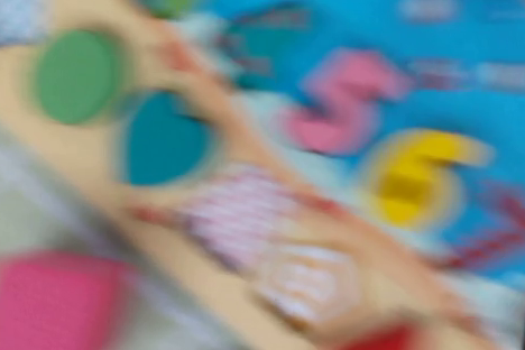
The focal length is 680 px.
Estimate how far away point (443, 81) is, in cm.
29.2
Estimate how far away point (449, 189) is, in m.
0.29
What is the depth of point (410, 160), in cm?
29.0
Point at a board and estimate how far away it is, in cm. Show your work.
Pixel: (398, 294)
Endpoints: (134, 245), (246, 119)
Size in the image = sqrt((246 - 134)^2 + (245 - 119)^2) = 169 px
Actual size: about 7.0 cm
Distance from the camera = focal length * actual size / size in the image = 680 * 7.0 / 169 = 28.2 cm
